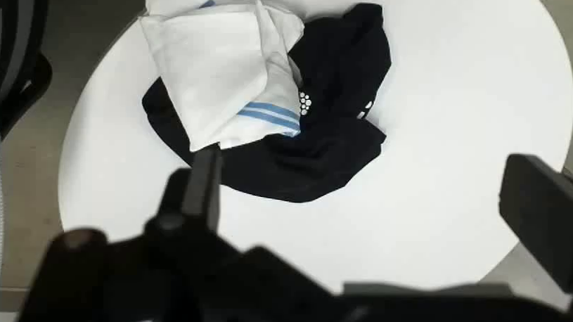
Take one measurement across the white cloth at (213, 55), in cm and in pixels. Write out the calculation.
Real size ≈ 20.8 cm
Endpoints: (153, 68), (299, 39)
Apparent size = √((299 − 153)² + (68 − 39)²) = 149 px
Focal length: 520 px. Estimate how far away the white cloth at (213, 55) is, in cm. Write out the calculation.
Distance from the camera = focal length × real size ÷ apparent size = 520 × 20.8 ÷ 149 = 72.6 cm
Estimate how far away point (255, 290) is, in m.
0.09
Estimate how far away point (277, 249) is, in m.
0.95
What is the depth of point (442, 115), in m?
0.87
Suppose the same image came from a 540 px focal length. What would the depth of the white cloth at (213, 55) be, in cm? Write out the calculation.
Distance from the camera = focal length × real size ÷ apparent size = 540 × 20.8 ÷ 149 = 75.4 cm
